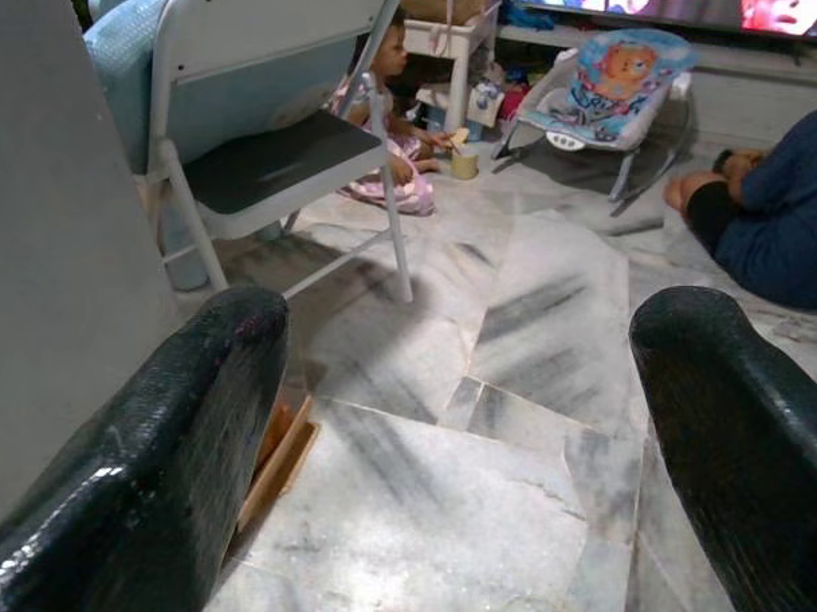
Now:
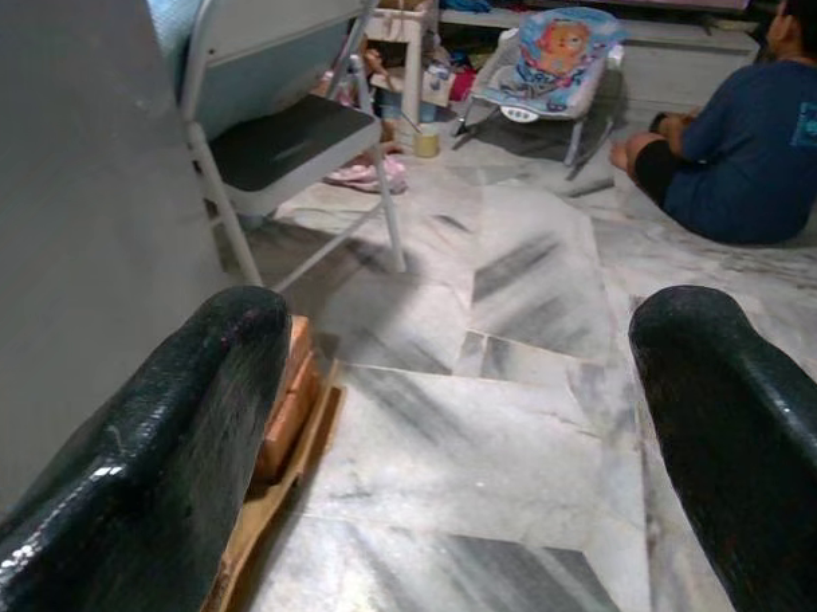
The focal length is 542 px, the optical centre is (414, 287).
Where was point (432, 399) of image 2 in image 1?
[409, 450]
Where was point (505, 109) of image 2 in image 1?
[550, 135]
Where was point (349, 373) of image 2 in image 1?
[327, 409]
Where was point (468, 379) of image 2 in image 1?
[454, 431]
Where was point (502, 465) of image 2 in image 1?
[469, 537]
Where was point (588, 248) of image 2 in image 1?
[619, 296]
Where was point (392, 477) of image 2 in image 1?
[345, 533]
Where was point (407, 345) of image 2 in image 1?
[395, 384]
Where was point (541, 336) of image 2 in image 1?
[544, 391]
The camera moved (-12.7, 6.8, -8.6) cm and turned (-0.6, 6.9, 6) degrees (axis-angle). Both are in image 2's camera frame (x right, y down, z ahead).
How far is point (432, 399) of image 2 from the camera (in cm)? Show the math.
Same point in image 1: (409, 450)
Lens distortion: small
With the camera's turn undone = (409, 450) rotated by (0.6, -6.9, -6) degrees = (360, 448)
Parallax in x = 360 - 432 = -72 px
Pixels from centre = 360 - 414 = -54 px
Depth = (focal length · move right - pixels from centre · move ahead) / parallax = (542 · (-12.7) - (-54) · (-8.6)) / (-72) = (-6883.4 - 464.4) / (-72) = -7347.8 / (-72) = 102.1 cm
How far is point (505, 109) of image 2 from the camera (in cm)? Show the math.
Same point in image 1: (550, 135)
Lens distortion: small
With the camera's turn undone = (550, 135) rotated by (0.6, -6.9, -6) degrees = (466, 122)
Parallax in x = 466 - 505 = -39 px
Pixels from centre = 466 - 414 = 52 px
Depth = (focal length · move right - pixels from centre · move ahead) / parallax = (542 · (-12.7) - 52 · (-8.6)) / (-39) = (-6883.4 - (-447.2)) / (-39) = -6436.2 / (-39) = 165.0 cm
